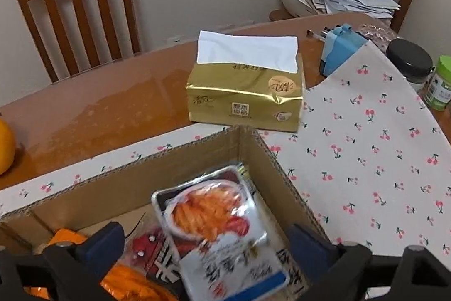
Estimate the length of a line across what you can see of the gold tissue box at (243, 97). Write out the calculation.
Physical size ≈ 13.2 cm
Endpoints: (188, 103), (303, 92)
Size in pixels = √((303 - 188)² + (103 - 92)²) = 116 px
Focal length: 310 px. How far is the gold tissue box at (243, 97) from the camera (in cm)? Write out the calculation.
Depth = focal length · physical size / size in pixels = 310 · 13.2 / 116 = 35.3 cm
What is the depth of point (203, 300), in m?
0.218
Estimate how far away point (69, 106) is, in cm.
42.0
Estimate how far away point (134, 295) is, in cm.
22.4
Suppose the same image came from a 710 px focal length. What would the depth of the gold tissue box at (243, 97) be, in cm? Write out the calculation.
Depth = focal length · physical size / size in pixels = 710 · 13.2 / 116 = 80.8 cm
